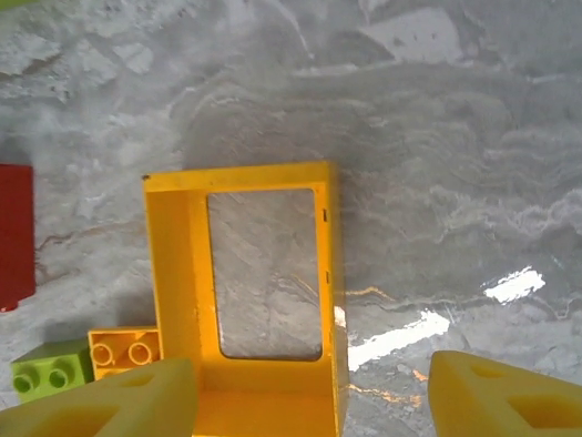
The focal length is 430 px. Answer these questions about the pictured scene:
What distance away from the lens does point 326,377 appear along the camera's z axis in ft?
0.577

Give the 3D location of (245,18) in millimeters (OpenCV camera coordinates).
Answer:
(-17, -77, 165)

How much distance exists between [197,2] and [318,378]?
157mm

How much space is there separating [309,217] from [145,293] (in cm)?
7.9

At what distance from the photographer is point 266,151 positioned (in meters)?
0.171

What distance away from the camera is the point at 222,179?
0.465 ft

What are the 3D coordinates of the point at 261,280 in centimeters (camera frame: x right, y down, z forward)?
(-1.2, 2.5, 17.9)

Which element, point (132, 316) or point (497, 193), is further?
point (132, 316)

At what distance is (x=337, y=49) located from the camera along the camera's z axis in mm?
161

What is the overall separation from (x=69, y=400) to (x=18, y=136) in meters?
0.154

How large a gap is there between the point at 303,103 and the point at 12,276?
140mm

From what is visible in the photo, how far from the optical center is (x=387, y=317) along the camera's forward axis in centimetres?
17.2

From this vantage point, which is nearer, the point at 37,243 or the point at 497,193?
the point at 497,193

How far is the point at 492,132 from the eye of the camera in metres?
0.156

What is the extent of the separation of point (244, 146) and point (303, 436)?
10.9 centimetres

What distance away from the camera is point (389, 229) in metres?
0.167

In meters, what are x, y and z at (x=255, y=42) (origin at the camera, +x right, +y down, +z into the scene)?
(-0.014, -0.068, 0.166)

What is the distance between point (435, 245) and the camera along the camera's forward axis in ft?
0.542

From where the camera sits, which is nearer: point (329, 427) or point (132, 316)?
point (329, 427)

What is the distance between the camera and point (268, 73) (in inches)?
6.55

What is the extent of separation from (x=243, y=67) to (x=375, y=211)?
76 mm
